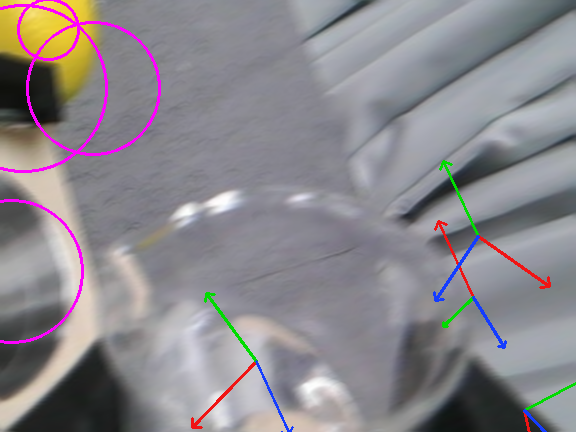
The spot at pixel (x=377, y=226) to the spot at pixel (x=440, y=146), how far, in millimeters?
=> 484
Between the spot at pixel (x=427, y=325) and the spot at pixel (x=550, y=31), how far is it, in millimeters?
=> 494
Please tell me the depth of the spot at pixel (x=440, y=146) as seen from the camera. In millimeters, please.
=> 578
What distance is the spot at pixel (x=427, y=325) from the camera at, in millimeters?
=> 104
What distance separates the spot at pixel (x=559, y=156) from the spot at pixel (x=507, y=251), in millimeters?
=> 83
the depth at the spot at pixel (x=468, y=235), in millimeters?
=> 587
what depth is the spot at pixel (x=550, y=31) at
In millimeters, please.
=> 536
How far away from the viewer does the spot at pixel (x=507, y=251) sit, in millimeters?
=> 559
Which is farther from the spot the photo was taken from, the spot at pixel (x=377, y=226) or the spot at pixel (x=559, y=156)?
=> spot at pixel (x=559, y=156)
